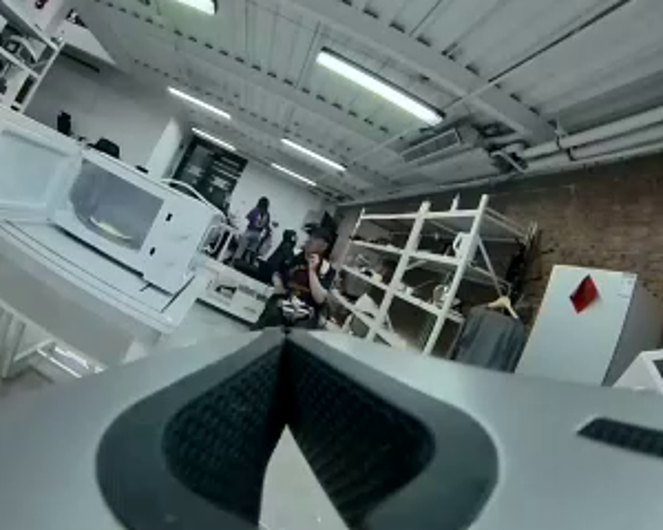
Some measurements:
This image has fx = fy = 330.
the surface at <12, 195> depth ... 51 centimeters
the surface at <127, 111> depth ... 388 centimeters
the surface at <429, 138> depth ... 343 centimeters
the surface at <217, 14> depth ... 253 centimeters
